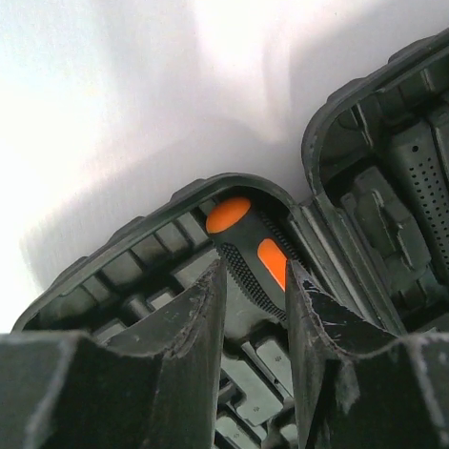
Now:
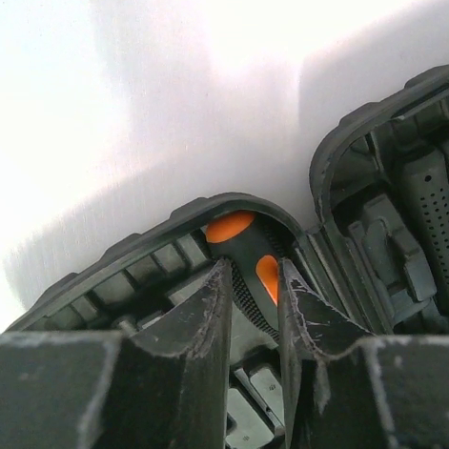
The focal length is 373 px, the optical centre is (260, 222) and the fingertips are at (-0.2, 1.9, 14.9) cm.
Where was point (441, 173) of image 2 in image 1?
[428, 144]
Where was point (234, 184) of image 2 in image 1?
[229, 164]
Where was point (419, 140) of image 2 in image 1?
[407, 113]
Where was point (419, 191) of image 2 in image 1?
[408, 161]
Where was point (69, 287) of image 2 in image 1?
[79, 268]
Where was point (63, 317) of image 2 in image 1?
[77, 298]
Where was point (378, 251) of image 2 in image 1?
[372, 221]
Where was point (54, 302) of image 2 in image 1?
[67, 282]
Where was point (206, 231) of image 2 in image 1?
[206, 216]
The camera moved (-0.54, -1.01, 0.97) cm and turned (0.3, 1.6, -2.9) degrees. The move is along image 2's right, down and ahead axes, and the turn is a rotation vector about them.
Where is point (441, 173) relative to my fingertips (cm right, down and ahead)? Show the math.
Same point in image 1: (428, 144)
Lens distortion: small
Without the rotation = (428, 144) rotated by (-0.3, -1.6, 2.9) degrees = (419, 155)
Parallax in x = 419 - 441 = -22 px
Pixels from centre = 419 - 260 = 159 px
Depth = (focal length * move right - pixels from centre * move ahead) / parallax = (373 * (-0.54) - 159 * 0.97) / (-22) = (-201.42 - 154.23) / (-22) = -355.65 / (-22) = 16.2 cm
Right of the camera = (x - centre x) * depth / focal length = (441 - 260) * 16.2 / 373 = 7.9 cm
Down from the camera = (y - centre y) * depth / focal length = (173 - 222) * 16.2 / 373 = -2.1 cm
Offset = (right, down, depth) - fingertips = (7.9, -2.1, 16.2) - (-0.2, 1.9, 14.9) = (8.1, -4.0, 1.3) cm
Is that point where the fingertips would close? no
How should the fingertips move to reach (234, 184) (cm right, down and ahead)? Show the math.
Same point in image 1: (229, 164)
Lens distortion: small
Without the rotation = (229, 164) rotated by (-0.3, -1.6, 2.9) degrees = (221, 164)
Parallax in y = 164 - 184 = -20 px
Pixels from centre = 164 - 222 = -58 px
Depth = (focal length * move down - pixels from centre * move ahead) / parallax = (373 * (-1.01) - (-58) * 0.97) / (-20) = (-376.73 - (-56.26)) / (-20) = -320.47 / (-20) = 16.0 cm
Right of the camera = (x - centre x) * depth / focal length = (234 - 260) * 16.0 / 373 = -1.1 cm
Down from the camera = (y - centre y) * depth / focal length = (184 - 222) * 16.0 / 373 = -1.6 cm
Offset = (right, down, depth) - fingertips = (-1.1, -1.6, 16.0) - (-0.2, 1.9, 14.9) = (-0.9, -3.5, 1.1) cm
Is that point where the fingertips would close? no
